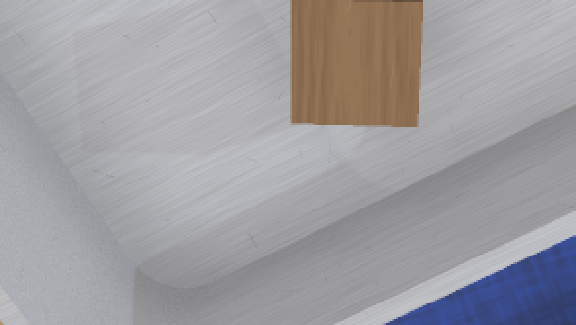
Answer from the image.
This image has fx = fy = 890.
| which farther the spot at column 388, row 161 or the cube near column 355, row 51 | the spot at column 388, row 161 |
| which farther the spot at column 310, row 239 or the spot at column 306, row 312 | the spot at column 310, row 239 |
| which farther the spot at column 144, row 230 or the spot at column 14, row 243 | the spot at column 144, row 230 |
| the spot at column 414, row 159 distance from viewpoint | 13.8 inches |
